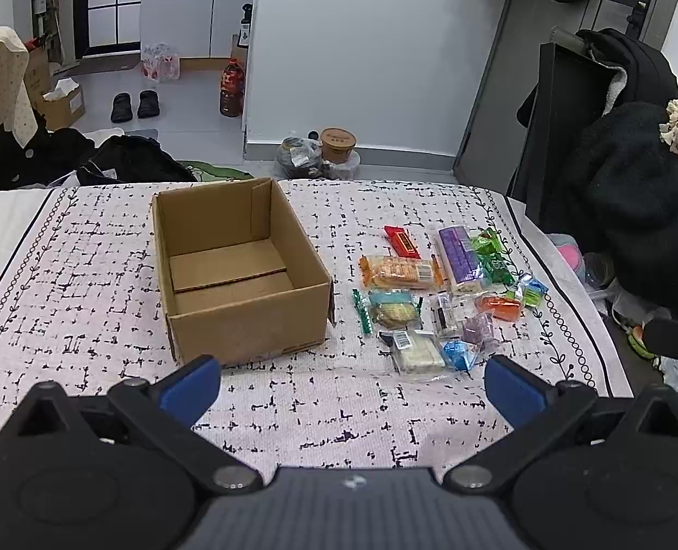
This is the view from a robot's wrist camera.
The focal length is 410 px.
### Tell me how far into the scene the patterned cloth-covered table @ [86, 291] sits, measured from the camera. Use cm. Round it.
43 centimeters

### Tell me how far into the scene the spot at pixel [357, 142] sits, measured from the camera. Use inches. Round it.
63 inches

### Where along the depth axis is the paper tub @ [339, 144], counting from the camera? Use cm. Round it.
143 centimeters

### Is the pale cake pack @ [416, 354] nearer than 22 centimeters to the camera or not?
no

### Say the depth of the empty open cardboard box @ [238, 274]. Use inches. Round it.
19 inches

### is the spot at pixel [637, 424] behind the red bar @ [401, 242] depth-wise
no

